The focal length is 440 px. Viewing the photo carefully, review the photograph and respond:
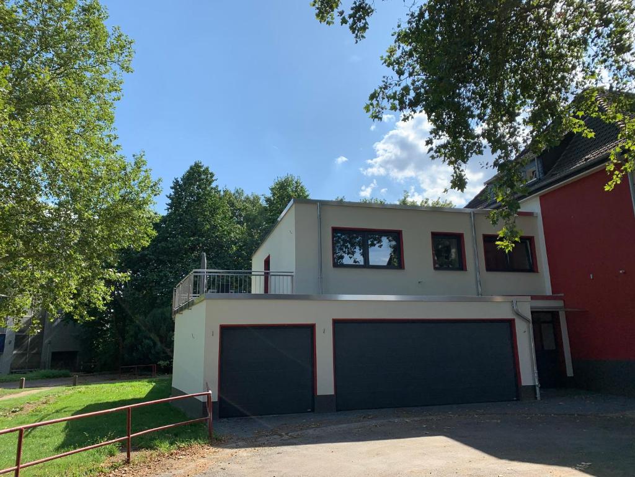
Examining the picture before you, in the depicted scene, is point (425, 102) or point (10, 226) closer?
point (425, 102)

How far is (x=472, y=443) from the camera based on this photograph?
25.7 ft

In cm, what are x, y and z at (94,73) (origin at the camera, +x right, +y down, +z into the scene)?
(-891, -658, 1769)

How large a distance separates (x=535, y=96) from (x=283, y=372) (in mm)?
8818

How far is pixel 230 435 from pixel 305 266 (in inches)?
230

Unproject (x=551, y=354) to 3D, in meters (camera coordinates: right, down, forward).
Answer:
(7.99, 3.95, 15.12)

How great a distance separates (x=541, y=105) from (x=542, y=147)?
96 centimetres

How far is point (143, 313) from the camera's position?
31734 millimetres

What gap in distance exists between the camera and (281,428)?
9.57m

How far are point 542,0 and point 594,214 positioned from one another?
7814 mm

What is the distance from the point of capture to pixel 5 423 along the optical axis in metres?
12.2

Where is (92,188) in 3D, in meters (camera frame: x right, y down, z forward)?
(-8.31, -1.84, 16.36)

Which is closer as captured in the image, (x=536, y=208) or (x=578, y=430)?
(x=578, y=430)

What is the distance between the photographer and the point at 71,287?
16.0 meters

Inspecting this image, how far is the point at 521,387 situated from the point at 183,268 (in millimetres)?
24635

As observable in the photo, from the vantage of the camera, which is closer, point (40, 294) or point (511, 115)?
point (511, 115)

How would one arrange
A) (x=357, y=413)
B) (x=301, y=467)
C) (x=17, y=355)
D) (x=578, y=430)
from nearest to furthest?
(x=301, y=467) < (x=578, y=430) < (x=357, y=413) < (x=17, y=355)

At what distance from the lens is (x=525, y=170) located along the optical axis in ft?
58.3

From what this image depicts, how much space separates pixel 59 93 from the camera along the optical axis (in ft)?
50.8

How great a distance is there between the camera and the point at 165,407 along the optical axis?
43.5 feet

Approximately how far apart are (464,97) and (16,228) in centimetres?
1332

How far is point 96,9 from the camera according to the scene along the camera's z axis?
1750cm

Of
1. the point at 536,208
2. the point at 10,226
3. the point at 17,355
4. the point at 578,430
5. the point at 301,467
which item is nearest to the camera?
the point at 301,467
